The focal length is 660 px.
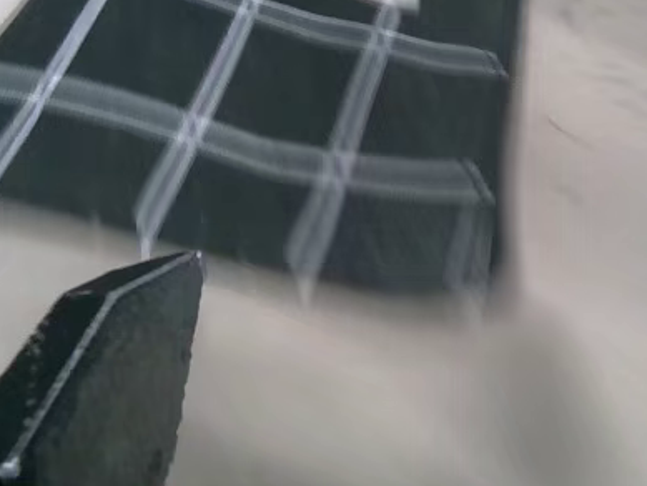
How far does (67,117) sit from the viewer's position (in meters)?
0.144

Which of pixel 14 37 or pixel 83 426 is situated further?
pixel 14 37

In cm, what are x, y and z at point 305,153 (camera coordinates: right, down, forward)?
(-0.4, -1.9, 14.5)

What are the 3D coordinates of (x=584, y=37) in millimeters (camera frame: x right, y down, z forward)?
(80, -63, 194)

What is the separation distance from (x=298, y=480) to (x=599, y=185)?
102 mm

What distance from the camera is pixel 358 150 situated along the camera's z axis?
0.485 feet

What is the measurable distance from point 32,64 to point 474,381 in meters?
0.117

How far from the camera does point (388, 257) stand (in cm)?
13.7

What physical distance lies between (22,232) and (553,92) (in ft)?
0.446

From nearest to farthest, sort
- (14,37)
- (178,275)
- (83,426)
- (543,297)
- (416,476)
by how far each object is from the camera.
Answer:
(83,426), (178,275), (416,476), (543,297), (14,37)

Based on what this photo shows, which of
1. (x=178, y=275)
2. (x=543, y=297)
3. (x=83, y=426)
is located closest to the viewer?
(x=83, y=426)

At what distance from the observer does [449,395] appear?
0.123 meters

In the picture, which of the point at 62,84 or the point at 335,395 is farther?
the point at 62,84

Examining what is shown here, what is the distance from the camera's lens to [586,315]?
0.439ft

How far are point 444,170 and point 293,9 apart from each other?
0.055 m

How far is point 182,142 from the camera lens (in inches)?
5.60

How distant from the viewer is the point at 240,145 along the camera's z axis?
143 millimetres

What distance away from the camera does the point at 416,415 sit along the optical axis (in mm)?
120

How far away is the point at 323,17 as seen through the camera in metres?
0.163

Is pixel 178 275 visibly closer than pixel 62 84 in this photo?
Yes

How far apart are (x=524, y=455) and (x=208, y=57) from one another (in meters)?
0.108

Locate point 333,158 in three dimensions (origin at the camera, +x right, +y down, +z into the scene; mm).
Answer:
(2, -18, 146)

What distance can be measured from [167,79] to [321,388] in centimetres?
7.7
